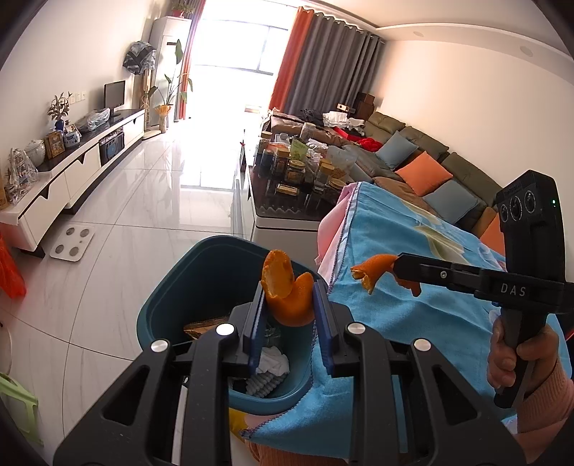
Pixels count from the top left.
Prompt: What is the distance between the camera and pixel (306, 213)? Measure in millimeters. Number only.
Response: 889

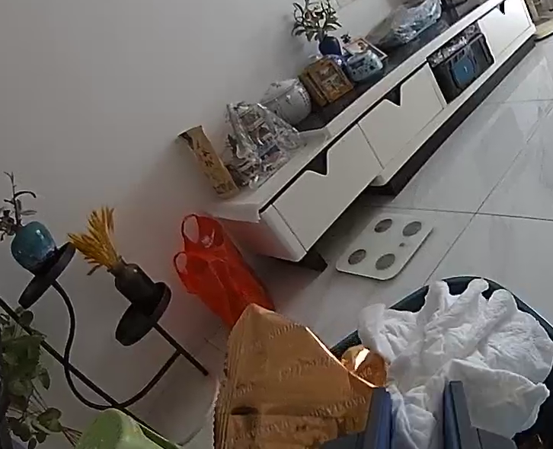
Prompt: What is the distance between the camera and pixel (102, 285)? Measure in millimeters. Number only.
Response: 1444

